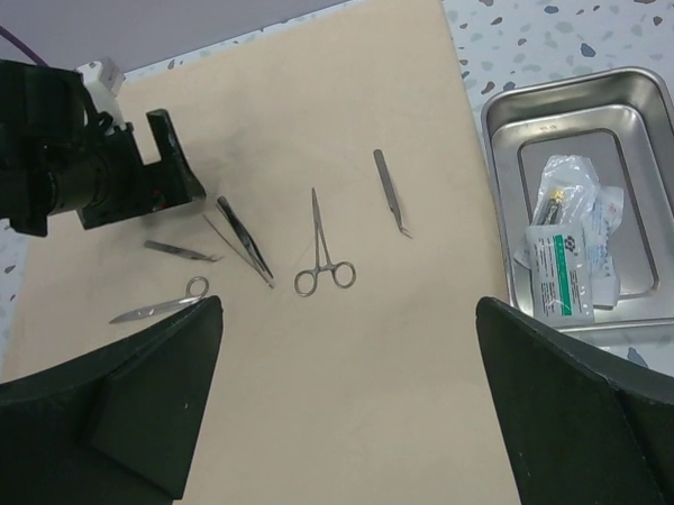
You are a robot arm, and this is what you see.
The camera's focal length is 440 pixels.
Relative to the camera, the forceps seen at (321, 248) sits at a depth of 0.48 metres.
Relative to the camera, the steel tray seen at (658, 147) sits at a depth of 0.39 metres.
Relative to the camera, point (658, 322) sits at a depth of 0.32 metres.
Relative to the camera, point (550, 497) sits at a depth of 0.09 metres.
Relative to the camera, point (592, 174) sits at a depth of 0.38 metres.
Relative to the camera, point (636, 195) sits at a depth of 0.39 metres.
